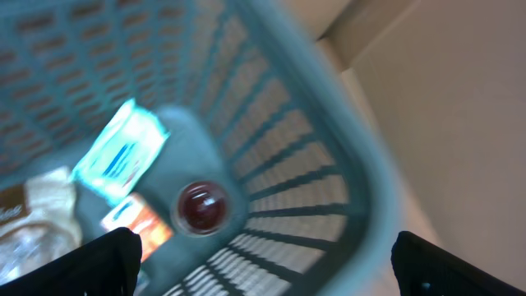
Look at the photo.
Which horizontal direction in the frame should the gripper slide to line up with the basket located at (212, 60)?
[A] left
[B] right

A

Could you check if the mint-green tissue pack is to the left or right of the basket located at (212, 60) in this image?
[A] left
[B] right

A

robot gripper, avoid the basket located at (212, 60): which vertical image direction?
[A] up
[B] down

B

